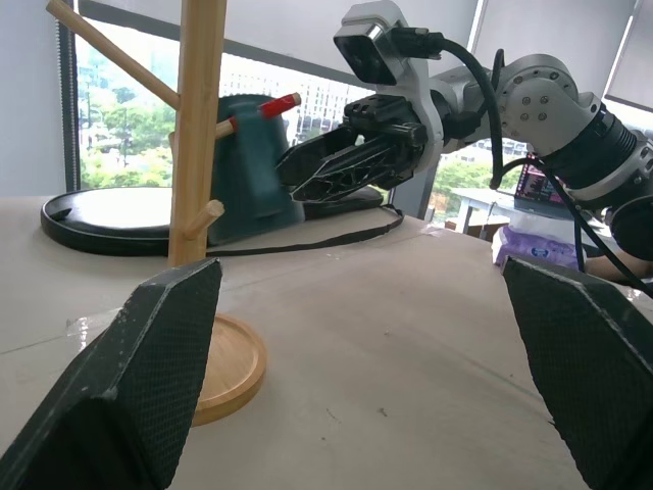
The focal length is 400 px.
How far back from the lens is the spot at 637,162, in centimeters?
31.8 cm.

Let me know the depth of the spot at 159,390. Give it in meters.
0.066 m.

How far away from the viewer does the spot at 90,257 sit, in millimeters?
427 mm.

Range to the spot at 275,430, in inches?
9.5 in.

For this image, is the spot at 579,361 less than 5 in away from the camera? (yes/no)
Yes.

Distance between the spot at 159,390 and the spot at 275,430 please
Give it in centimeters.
19.7 cm.

